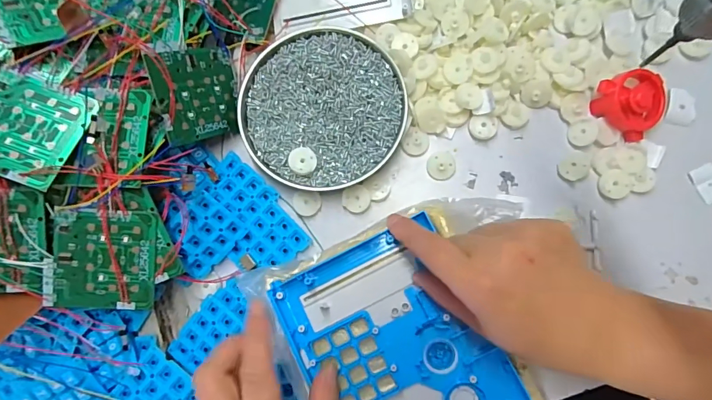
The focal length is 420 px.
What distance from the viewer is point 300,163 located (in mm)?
342

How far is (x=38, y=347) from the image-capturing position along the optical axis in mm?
320

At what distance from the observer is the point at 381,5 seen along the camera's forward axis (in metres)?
0.35

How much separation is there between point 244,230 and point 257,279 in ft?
0.14

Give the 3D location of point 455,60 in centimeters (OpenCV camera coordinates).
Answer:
(8.2, -11.5, 34.4)

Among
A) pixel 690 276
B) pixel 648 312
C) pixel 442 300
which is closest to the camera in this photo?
pixel 648 312

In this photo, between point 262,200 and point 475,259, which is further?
point 262,200

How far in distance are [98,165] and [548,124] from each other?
1.120 ft

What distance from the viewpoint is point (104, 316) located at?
1.088 ft

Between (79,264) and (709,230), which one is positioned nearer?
(79,264)

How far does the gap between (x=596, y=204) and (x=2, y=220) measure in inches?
17.31

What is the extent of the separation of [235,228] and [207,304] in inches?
2.54

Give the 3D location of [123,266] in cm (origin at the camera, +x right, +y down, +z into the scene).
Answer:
(-16.7, 4.8, 29.9)

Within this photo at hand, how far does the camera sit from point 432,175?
349 mm

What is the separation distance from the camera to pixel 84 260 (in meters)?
0.30

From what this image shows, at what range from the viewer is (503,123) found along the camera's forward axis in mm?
351

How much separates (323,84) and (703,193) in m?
0.32

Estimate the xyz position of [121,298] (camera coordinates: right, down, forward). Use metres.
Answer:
(-0.170, 0.071, 0.302)

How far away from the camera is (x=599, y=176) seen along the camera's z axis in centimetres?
33.6

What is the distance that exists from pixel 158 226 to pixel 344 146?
0.514 feet

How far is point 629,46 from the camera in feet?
1.15

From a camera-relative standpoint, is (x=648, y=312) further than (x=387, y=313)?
No

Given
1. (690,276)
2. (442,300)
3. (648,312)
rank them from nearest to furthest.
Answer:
(648,312) < (442,300) < (690,276)
